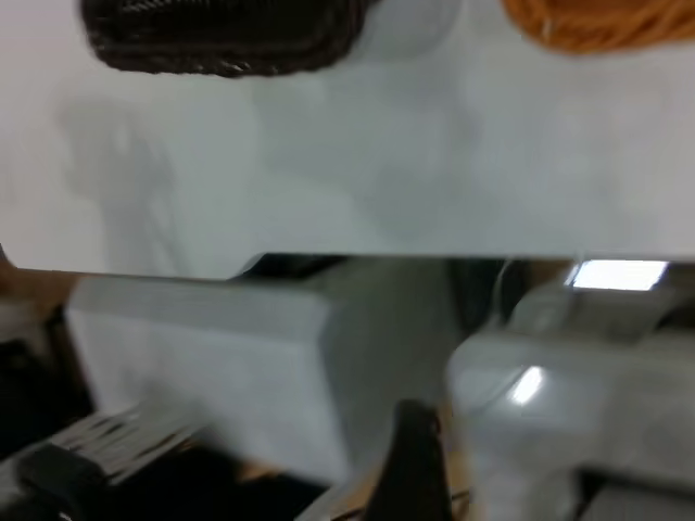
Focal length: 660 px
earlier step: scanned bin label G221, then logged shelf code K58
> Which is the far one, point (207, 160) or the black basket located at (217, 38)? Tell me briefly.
Point (207, 160) is the farther one.
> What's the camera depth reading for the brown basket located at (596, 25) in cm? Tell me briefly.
Estimated at 26.1 cm.
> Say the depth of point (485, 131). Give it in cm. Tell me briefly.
Somewhere near 37.4 cm.
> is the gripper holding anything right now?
nothing that can be seen
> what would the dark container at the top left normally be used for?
it's normally used for holding or storing small items.
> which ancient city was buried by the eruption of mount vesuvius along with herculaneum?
pompeii
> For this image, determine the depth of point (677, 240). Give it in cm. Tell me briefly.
32.7 cm from the camera.
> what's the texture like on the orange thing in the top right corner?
it has a woven, braided-looking texture along its edge.
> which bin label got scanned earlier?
the bin label scanned earlier was G221.
